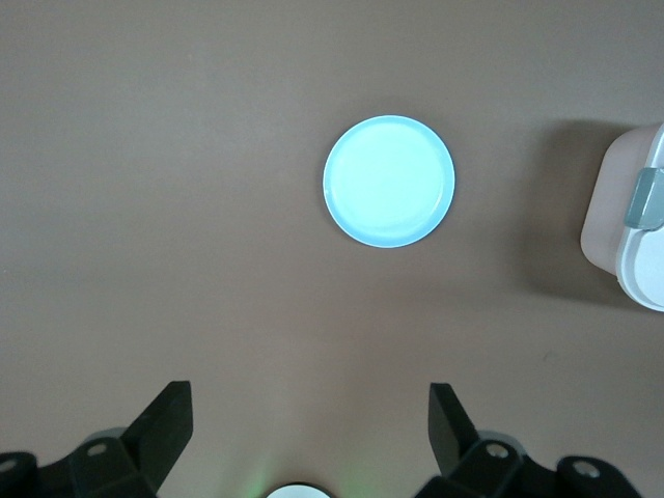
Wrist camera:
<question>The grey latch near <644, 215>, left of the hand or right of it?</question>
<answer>Right!</answer>
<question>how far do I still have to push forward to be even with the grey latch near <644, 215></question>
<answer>271 mm.</answer>
